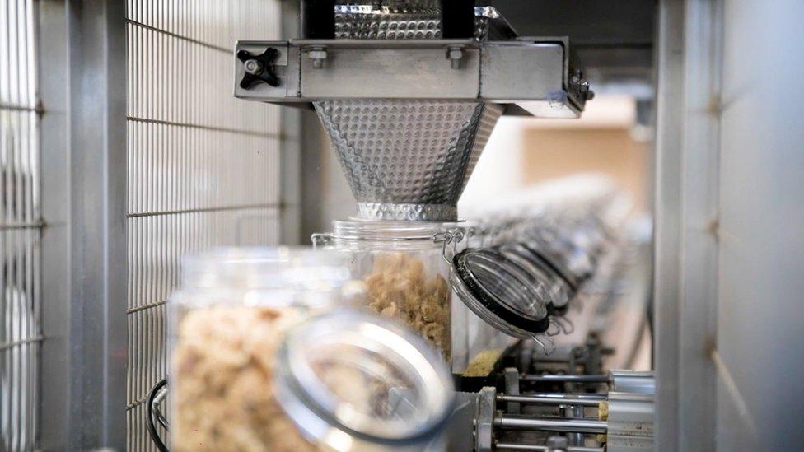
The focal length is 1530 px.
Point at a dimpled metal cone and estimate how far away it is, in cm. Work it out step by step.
Pixel: (408, 153)
Edges: (335, 150), (479, 155)
Size in the image = sqrt((479 - 335)^2 + (155 - 150)^2) = 144 px
Real size: about 15.0 cm
Distance = focal length * real size / size in the image = 1530 * 15.0 / 144 = 159.4 cm
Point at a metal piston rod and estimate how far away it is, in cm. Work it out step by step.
Pixel: (549, 424)
Edges: (493, 421), (607, 427)
Size in the image = sqrt((607 - 493)^2 + (427 - 421)^2) = 114 px
Real size: about 10.7 cm
Distance = focal length * real size / size in the image = 1530 * 10.7 / 114 = 143.6 cm
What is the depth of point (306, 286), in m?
1.264
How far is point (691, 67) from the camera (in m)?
1.357
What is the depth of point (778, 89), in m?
1.221
